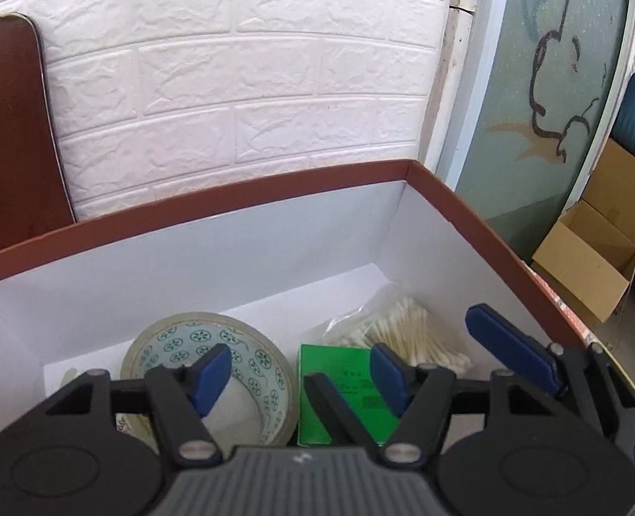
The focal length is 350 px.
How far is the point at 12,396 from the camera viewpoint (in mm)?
118

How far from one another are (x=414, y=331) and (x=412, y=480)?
0.183 meters

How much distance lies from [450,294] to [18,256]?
0.257m

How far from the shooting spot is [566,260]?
81.0cm

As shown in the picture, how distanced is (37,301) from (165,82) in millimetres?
230

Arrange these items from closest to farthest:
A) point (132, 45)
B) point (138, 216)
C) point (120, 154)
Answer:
point (138, 216)
point (132, 45)
point (120, 154)

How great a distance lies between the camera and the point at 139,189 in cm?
32.7

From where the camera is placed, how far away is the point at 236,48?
0.950 ft

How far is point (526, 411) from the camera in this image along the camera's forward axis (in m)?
0.075

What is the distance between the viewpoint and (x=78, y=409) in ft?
0.231

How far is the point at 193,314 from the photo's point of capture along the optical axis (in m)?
0.177

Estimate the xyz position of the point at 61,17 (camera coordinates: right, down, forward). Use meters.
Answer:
(-0.208, -0.205, 0.177)

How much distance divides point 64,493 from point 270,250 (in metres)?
0.188

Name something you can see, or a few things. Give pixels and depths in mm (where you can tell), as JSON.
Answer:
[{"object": "brown-rimmed white box", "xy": [196, 200], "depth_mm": 170}, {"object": "open cardboard carton", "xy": [598, 251]}, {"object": "white brick wall", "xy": [238, 84], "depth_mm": 316}, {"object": "green packet", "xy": [335, 363], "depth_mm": 189}]

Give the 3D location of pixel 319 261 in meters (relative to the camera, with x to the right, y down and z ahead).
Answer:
(0.002, 0.003, 0.254)

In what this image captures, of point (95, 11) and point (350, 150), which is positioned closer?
point (95, 11)

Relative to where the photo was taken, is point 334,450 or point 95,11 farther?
point 95,11

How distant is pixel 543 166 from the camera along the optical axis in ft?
2.554
